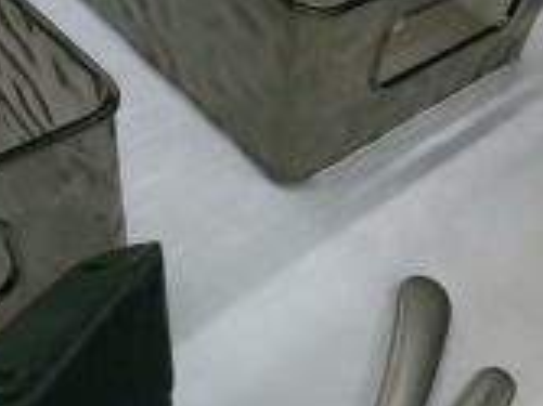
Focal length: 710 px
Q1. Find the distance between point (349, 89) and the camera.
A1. ~0.236 m

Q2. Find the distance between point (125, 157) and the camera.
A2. ~0.262 m

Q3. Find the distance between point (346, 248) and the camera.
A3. ~0.243 m

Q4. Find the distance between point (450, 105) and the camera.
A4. ~0.295 m

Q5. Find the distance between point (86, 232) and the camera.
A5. ~0.193 m

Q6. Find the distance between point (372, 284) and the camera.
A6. ~0.234 m

